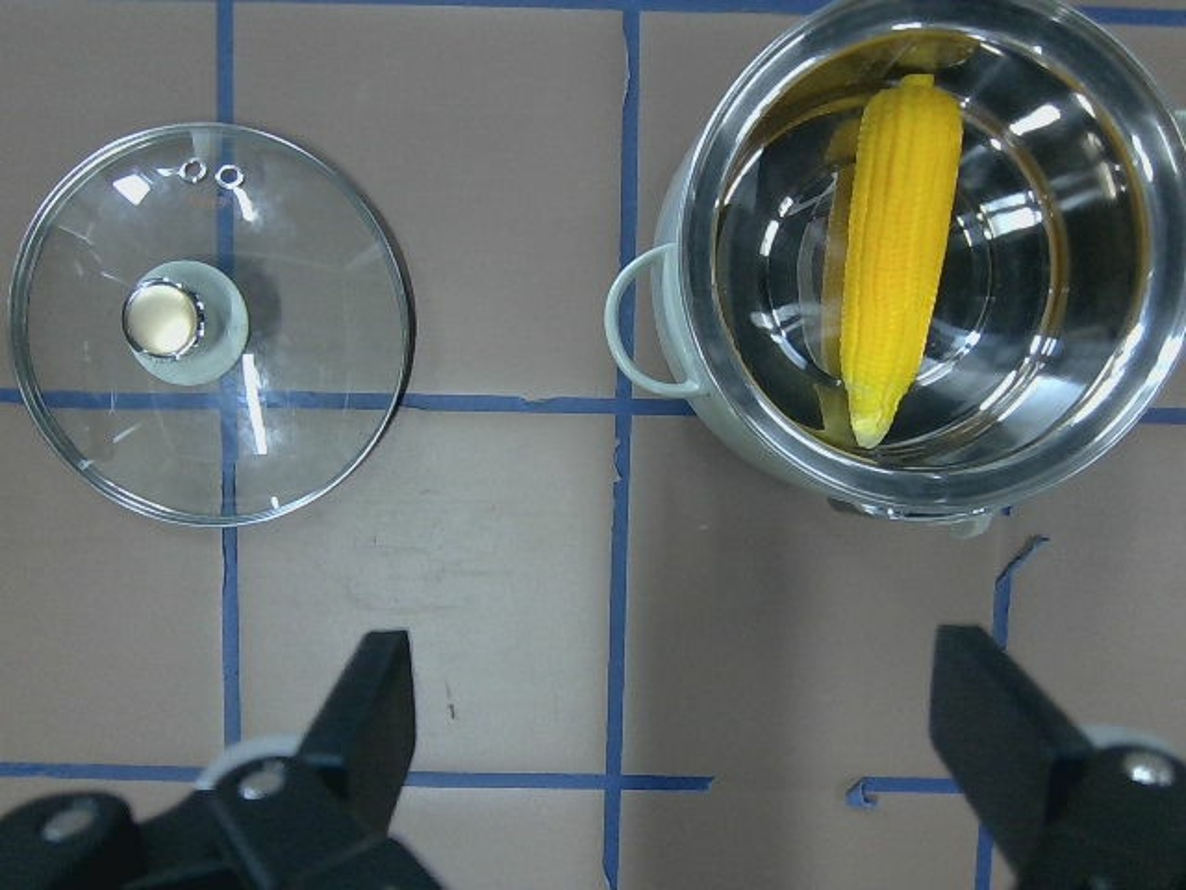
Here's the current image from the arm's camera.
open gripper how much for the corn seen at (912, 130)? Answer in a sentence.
Measured across, the corn seen at (912, 130) comes to 1.9 in.

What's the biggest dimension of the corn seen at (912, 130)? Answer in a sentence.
Physically, the corn seen at (912, 130) is about 7.4 in in length.

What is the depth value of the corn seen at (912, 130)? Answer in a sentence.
The camera sees the corn seen at (912, 130) at a depth of 16.7 in.

